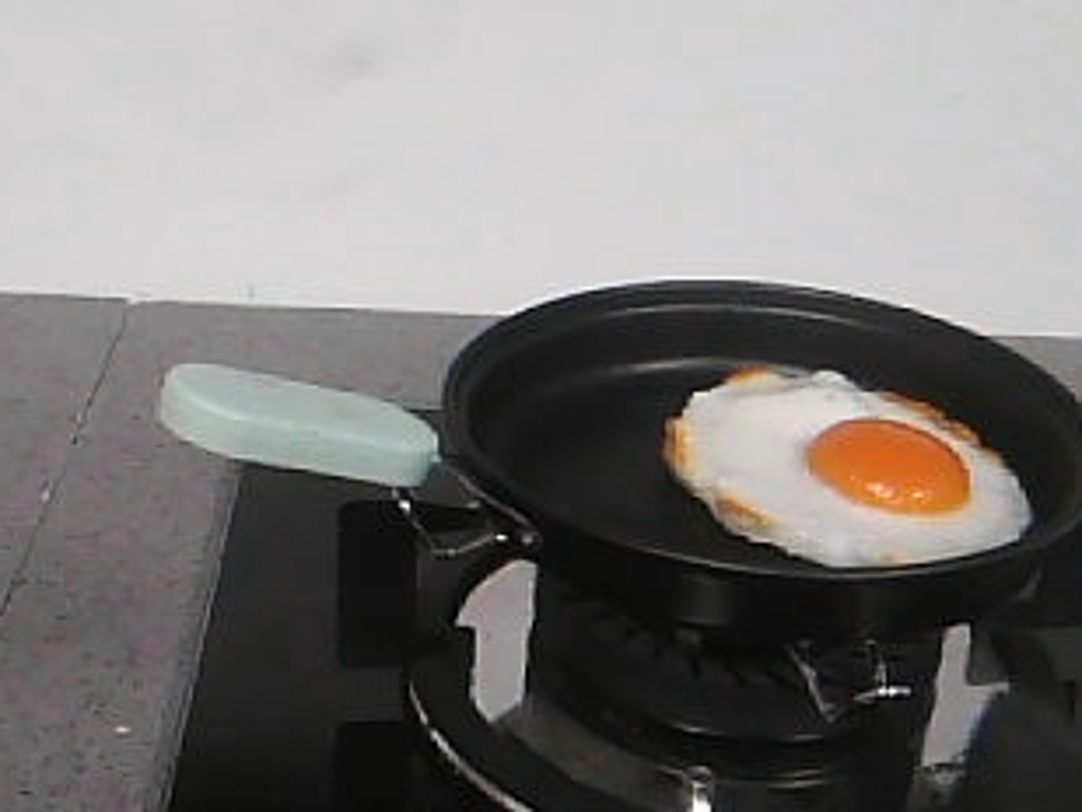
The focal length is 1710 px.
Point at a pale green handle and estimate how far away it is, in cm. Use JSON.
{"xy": [229, 411], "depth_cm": 36.2}
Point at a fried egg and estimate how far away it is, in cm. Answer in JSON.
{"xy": [828, 470], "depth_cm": 43.1}
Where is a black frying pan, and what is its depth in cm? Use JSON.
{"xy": [565, 393], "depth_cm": 49.2}
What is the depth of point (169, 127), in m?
0.678
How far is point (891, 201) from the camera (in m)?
0.701
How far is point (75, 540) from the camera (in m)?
0.540
